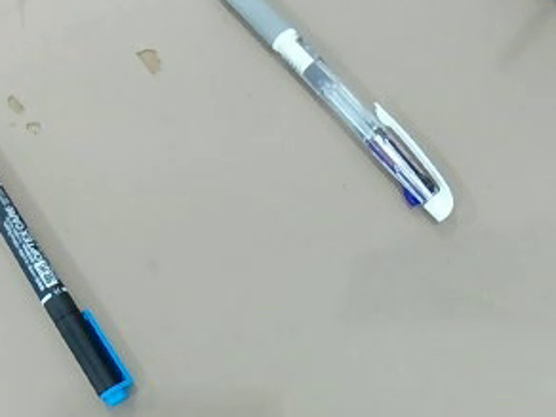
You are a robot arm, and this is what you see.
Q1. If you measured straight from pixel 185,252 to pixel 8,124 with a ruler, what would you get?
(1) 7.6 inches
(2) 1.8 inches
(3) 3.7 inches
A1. 3

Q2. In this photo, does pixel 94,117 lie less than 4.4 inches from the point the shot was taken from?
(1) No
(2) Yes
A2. 1

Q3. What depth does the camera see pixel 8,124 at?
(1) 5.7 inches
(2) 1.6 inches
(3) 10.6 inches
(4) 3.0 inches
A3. 3

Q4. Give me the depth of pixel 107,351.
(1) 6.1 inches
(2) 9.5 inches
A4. 2

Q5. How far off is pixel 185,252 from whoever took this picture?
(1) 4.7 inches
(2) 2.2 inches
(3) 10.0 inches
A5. 3

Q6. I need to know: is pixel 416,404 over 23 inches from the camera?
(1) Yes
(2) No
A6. 2

